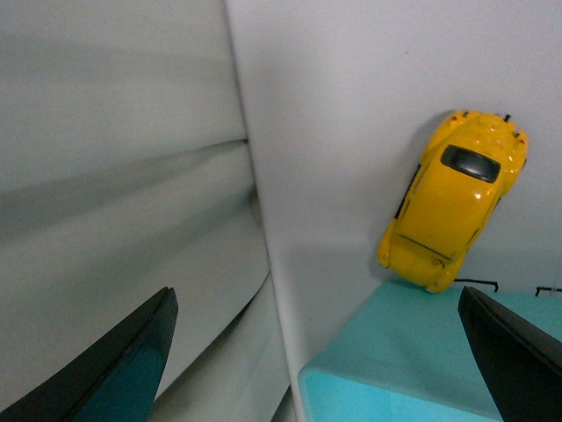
Question: need to line up on the teal bin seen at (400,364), how much each way
[inches] Digits only. Count right and up as positive.
Answer: (1.7, -2.4)

Question: To aim straight at the toy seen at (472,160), how far up or down in the gripper frame should the gripper travel? [inches] Digits only. Positive means up.
Answer: 0.3

Question: Estimate the left/right move needed to align the gripper with the toy. [inches] Digits only. Count right as positive.
Answer: 3.3

Question: Would a 1.7 in advance of the TCP along its approach vector fall short of the toy? Answer yes or no.
Answer: yes

